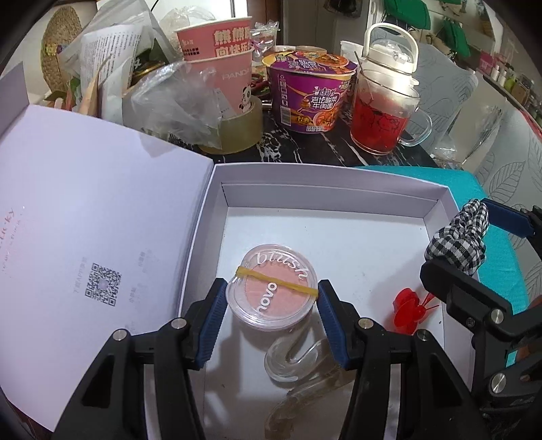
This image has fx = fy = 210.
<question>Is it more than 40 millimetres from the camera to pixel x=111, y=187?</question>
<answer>Yes.</answer>
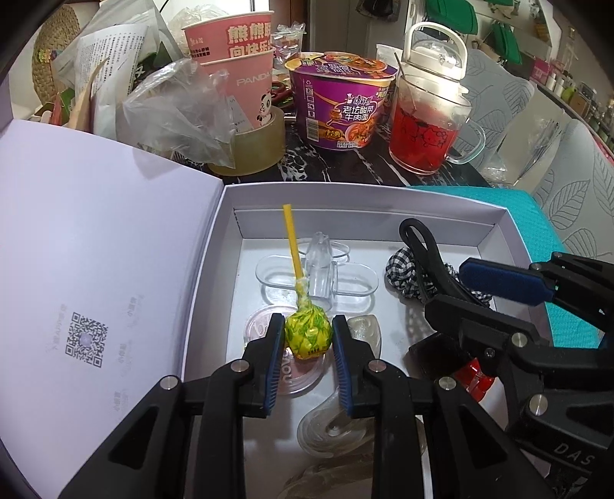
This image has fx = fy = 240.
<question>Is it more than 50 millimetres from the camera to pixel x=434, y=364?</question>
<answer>Yes.</answer>
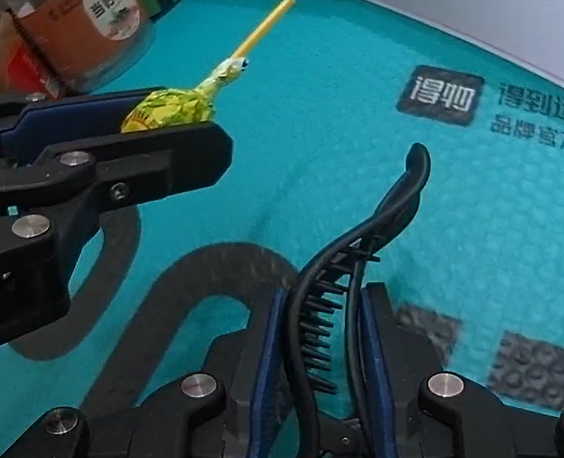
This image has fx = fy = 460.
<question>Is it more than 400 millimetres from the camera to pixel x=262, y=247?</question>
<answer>No.</answer>
